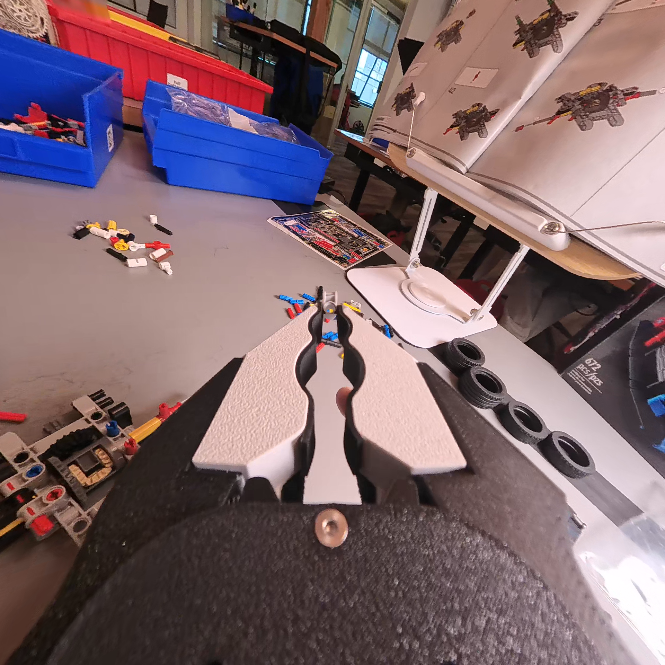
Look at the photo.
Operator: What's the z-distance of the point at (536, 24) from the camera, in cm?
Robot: Approximately 27.6 centimeters.
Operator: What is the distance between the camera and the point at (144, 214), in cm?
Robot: Approximately 36.4 centimeters.
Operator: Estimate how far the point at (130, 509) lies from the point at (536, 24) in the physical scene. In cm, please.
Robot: Approximately 47.2 centimeters.
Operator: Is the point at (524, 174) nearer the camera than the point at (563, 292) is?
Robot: Yes.
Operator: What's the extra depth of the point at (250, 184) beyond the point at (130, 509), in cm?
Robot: Approximately 44.5 centimeters.
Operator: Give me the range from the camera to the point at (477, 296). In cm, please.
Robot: Approximately 174.7 centimeters.
